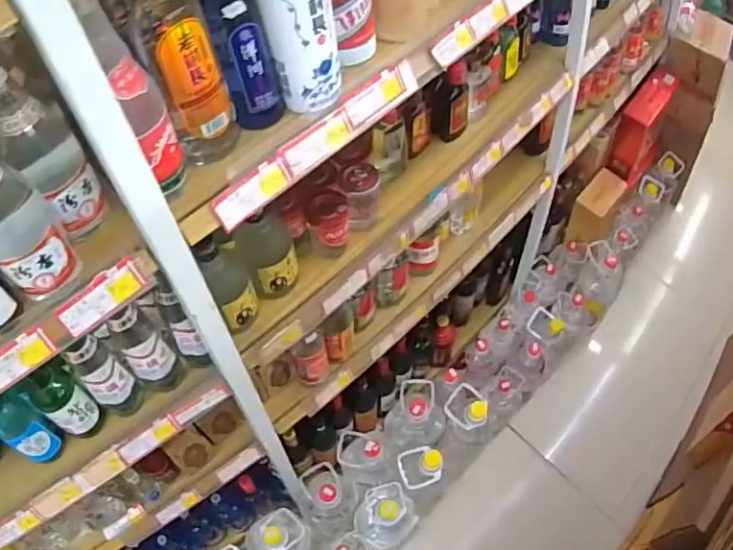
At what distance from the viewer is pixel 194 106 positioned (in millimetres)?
541

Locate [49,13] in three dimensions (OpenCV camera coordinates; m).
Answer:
(-0.199, -0.177, 0.320)

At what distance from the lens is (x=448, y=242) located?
3.983 ft

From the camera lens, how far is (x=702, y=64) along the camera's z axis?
1.60m

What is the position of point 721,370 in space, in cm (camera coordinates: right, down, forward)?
(114.5, 28.9, 158.5)

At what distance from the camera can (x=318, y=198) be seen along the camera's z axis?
82.8 centimetres

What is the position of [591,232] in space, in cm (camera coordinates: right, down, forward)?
(69.4, -11.9, 169.1)

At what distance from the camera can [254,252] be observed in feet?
2.43

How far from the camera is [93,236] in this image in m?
0.54

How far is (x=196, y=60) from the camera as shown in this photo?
50.4 cm

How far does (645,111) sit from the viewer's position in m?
1.60

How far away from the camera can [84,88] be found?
37.5 centimetres
